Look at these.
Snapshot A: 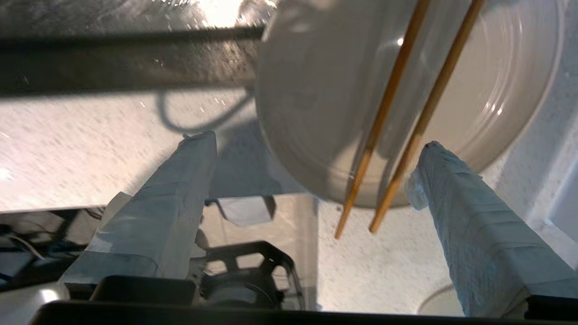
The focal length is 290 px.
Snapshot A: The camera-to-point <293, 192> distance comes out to 254 mm.
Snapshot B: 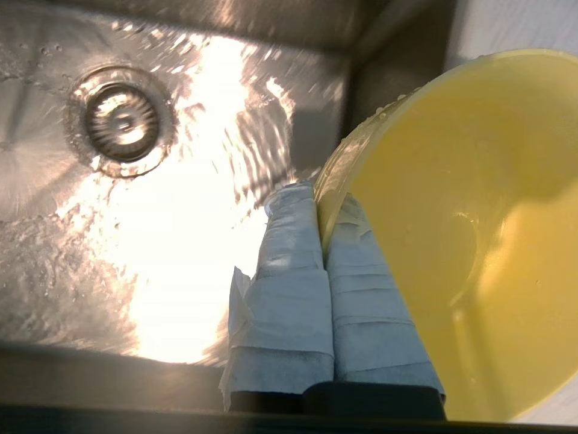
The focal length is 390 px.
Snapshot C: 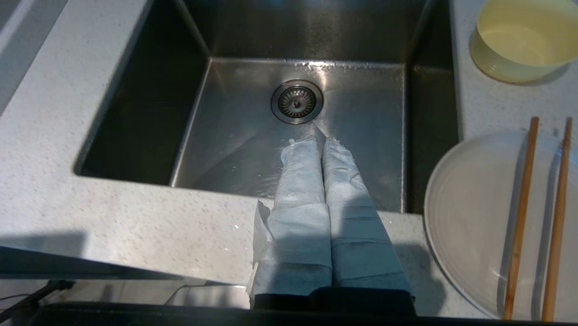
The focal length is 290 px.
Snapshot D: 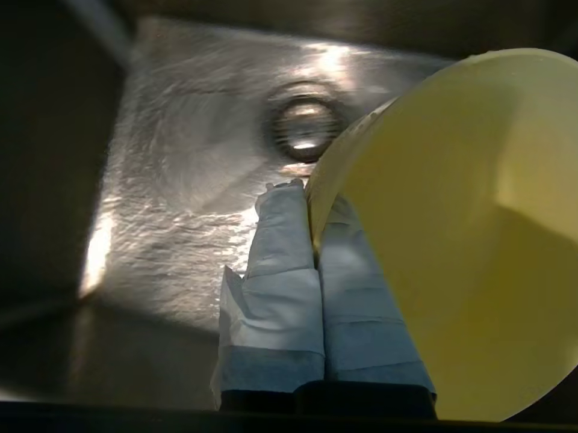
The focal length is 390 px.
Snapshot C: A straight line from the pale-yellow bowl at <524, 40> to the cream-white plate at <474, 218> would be 270 mm long.
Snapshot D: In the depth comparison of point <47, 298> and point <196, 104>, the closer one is point <47, 298>.
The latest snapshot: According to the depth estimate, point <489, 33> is 410 mm from the camera.
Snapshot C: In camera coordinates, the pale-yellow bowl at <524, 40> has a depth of 387 mm.
